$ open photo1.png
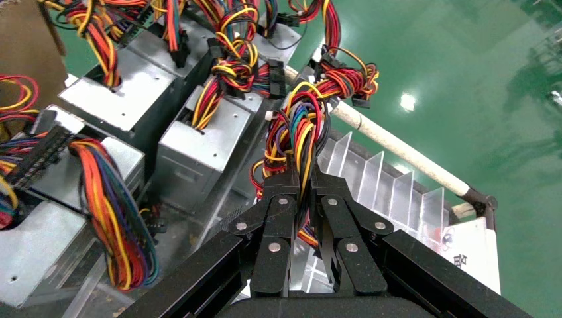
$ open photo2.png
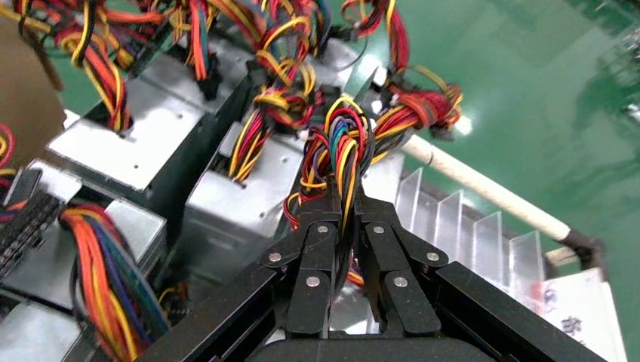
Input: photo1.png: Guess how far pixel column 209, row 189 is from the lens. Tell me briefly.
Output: The depth is 11.8in.
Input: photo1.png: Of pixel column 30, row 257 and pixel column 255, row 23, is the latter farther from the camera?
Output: Yes
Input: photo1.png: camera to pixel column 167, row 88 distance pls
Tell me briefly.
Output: I'd say 10.7in.
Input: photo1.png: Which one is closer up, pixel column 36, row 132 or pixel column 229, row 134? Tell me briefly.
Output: Pixel column 36, row 132 is closer.
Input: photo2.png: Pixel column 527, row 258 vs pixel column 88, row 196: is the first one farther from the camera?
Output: Yes
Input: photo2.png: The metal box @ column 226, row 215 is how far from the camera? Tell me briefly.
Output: I'd say 8.4in.
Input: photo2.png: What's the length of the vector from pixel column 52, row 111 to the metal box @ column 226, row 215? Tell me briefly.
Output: Roughly 9.1in.
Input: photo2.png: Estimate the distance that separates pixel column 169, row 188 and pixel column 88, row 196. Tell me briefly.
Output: Just about 2.1in.
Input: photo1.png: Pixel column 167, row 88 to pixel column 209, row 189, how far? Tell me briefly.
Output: approx 4.2in
